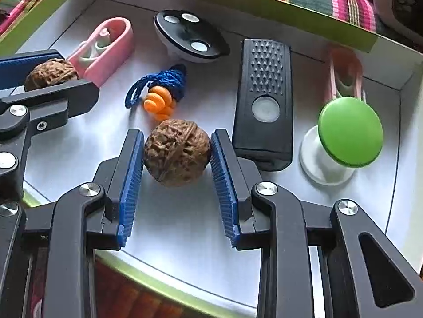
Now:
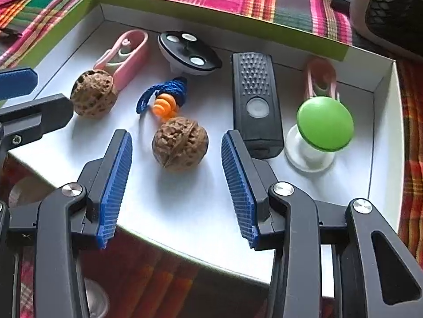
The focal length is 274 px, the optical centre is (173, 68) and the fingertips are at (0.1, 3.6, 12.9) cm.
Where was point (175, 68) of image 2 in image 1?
[172, 54]
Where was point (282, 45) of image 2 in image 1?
[300, 30]
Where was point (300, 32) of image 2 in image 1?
[320, 15]
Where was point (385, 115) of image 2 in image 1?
[415, 119]
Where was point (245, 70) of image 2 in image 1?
[256, 60]
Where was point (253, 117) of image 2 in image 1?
[260, 121]
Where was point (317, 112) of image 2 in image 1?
[341, 117]
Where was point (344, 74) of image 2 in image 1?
[370, 68]
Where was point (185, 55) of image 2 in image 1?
[185, 39]
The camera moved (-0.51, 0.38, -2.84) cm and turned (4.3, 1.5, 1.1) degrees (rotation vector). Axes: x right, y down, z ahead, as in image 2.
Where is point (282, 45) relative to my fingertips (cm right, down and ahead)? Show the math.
Same point in image 1: (300, 30)
Lens distortion: too large to triangulate
Estimated depth ≈ 17.6 cm
Right of the camera ≈ 7.4 cm
Down from the camera ≈ -1.6 cm
From the fingertips = (right, down, depth) − fingertips = (7.4, -1.6, 17.6) − (0.1, 3.6, 12.9) = (7.3, -5.2, 4.7) cm
Between the fingers? no
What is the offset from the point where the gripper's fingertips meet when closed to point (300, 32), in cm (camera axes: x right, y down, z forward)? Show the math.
Same point in image 1: (320, 15)
Lens distortion: too large to triangulate
Estimated depth ≈ 16.4 cm
Right of the camera ≈ 8.3 cm
Down from the camera ≈ -2.4 cm
From the fingertips = (right, down, depth) − fingertips = (8.3, -2.4, 16.4) − (0.1, 3.6, 12.9) = (8.2, -6.0, 3.5) cm
Between the fingers? no
